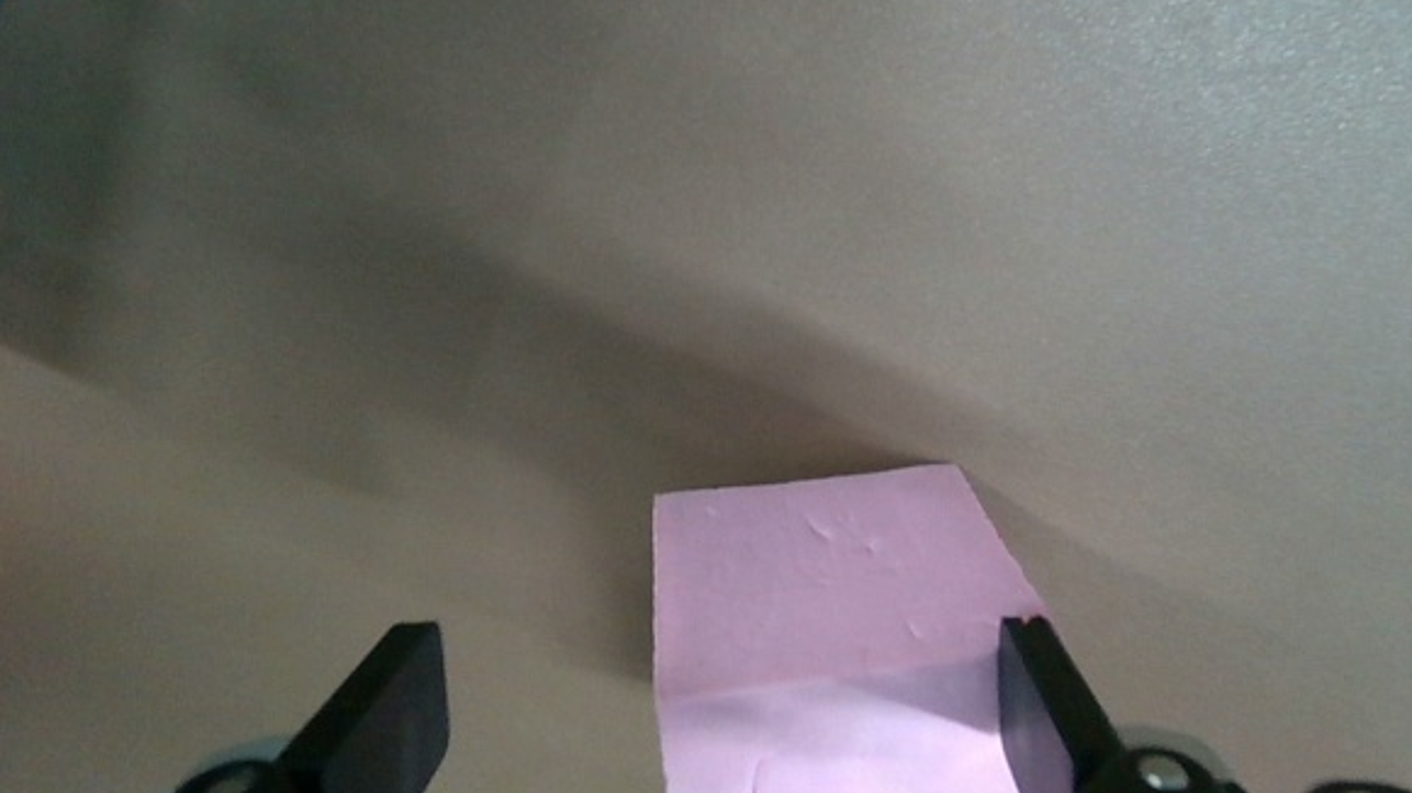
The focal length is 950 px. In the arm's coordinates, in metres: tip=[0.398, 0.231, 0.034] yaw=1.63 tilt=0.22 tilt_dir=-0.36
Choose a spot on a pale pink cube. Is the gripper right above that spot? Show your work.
Pale pink cube: pixel (816, 665)
Spot straight below the gripper: (722, 631)
Gap right in the image: about 0.017 m
Gap up in the image: about 0.009 m, ignoring height (the point only appears below the landing spot because of the viewpoint)
Image right, in the arm's axes = (cos(yaw), sin(yaw)) = (cos(1.63), sin(1.63)) = (-0.059, 0.998)
Image up, in the arm's axes = (-sin(yaw), cos(yaw)) = (-0.998, -0.059)
Move = gap right * image right + gap up * image up = 0.017 * (-0.059, 0.998) + 0.009 * (-0.998, -0.059) = (-0.010, 0.016) m
Goal = tip + move = (0.398, 0.231) + (-0.010, 0.016) = (0.388, 0.247) m
Distance to move = sqrt((-0.010)^2 + 0.016^2) = 0.019 m
Lined up (within 0.02 m)? 0.019 < 0.02, so yes
